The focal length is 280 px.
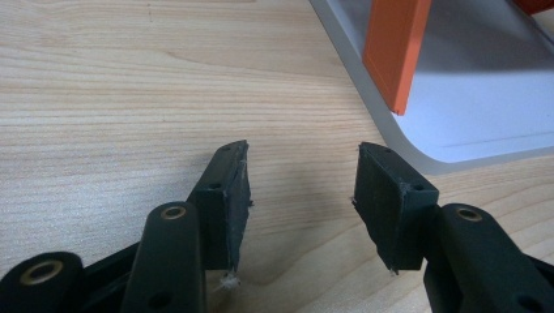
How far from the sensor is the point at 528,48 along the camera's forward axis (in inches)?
9.39

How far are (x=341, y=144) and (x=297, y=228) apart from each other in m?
0.050

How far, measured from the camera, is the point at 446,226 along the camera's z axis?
6.4cm

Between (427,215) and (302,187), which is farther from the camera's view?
(302,187)

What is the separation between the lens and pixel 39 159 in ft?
0.313

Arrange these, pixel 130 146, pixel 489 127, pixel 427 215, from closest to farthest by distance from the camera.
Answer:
pixel 427 215 → pixel 130 146 → pixel 489 127

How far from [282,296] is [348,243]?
1.31 inches

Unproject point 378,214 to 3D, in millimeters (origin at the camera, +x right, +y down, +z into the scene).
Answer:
(30, 17, 83)

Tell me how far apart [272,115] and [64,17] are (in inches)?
4.14

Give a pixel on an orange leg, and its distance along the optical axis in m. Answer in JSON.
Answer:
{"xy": [395, 52], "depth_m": 0.133}

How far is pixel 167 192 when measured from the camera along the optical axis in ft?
0.335

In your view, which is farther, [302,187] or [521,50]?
[521,50]

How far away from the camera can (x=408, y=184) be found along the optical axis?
71 millimetres

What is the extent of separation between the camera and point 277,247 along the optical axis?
0.103 m

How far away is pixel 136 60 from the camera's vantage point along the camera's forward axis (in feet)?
0.420

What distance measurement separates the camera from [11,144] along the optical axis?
3.76 inches

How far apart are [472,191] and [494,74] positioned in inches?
4.24

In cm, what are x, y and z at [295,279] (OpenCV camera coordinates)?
(0.7, 4.3, 9.9)
